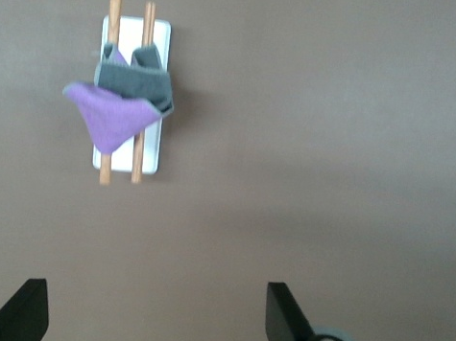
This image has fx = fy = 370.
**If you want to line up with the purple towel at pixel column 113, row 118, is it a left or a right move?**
left

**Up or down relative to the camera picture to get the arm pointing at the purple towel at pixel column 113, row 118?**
up

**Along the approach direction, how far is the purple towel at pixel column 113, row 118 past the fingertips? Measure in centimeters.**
29.1

